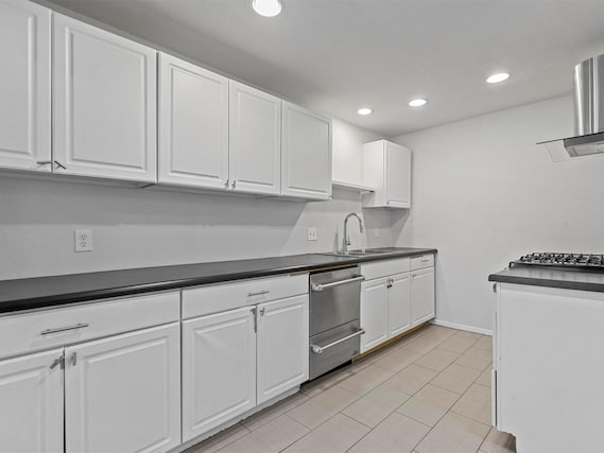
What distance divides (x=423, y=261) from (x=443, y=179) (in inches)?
39.7

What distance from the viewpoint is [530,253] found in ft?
9.55

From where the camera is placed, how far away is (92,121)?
1.53m

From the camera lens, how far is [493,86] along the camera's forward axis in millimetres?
2557

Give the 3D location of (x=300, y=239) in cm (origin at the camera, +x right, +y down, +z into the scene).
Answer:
(0, 12, 289)

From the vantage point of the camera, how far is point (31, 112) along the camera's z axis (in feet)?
4.48

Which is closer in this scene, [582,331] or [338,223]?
[582,331]

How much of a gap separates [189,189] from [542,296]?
2.11 m

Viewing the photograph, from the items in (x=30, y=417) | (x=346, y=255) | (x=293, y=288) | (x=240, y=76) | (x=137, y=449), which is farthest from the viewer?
(x=346, y=255)

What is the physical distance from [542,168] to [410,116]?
54.1 inches

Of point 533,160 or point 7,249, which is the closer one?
point 7,249

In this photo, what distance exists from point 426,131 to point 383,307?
7.39 ft

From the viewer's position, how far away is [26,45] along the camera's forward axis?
135cm

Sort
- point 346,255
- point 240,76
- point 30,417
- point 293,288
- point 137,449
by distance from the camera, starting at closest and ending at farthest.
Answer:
point 30,417
point 137,449
point 293,288
point 240,76
point 346,255

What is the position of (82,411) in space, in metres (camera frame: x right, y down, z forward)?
(-0.88, 0.74, 1.26)

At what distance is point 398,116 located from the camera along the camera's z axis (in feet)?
10.8

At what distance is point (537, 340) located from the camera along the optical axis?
144 centimetres

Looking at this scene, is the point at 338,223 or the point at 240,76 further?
the point at 338,223

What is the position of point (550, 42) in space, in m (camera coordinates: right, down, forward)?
(1.63, -1.20, 1.93)

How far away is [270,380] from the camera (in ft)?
6.26

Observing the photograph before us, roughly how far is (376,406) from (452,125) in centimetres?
304

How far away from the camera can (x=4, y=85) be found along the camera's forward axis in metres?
1.31

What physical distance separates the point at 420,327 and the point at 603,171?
2260 mm
